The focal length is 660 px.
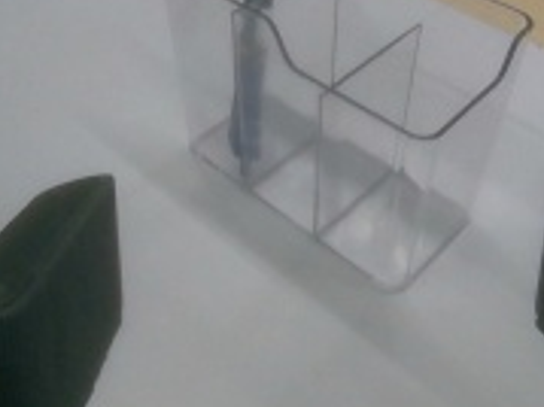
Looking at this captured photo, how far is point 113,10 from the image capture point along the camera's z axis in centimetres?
40.2

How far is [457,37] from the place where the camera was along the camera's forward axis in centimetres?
24.0

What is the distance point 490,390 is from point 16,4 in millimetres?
349

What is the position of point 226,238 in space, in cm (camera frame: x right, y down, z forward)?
(-2.0, 1.5, 28.6)

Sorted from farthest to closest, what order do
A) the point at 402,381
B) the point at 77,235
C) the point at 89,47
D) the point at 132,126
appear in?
1. the point at 89,47
2. the point at 132,126
3. the point at 402,381
4. the point at 77,235

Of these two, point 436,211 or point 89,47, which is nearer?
point 436,211

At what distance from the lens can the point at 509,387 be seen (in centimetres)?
24.1

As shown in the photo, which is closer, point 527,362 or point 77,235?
point 77,235

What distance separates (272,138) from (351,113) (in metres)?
0.050

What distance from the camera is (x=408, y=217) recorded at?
0.230 meters

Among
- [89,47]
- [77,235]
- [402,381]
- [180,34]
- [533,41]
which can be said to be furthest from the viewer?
[533,41]

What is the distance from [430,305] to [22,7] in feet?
1.001

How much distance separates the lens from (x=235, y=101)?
264 millimetres

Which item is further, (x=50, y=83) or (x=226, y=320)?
(x=50, y=83)

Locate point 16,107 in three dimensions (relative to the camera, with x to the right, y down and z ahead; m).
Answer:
(-0.134, -0.050, 0.344)

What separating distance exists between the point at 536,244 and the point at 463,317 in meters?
0.052

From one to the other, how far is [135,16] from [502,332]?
0.905ft

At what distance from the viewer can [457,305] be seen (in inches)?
10.37

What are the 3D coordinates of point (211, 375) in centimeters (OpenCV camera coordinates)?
(-2.2, 6.3, 24.6)

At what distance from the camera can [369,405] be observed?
0.780ft

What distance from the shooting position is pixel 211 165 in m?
0.316

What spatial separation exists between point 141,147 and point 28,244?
25.0 cm

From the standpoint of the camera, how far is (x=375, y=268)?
267 millimetres
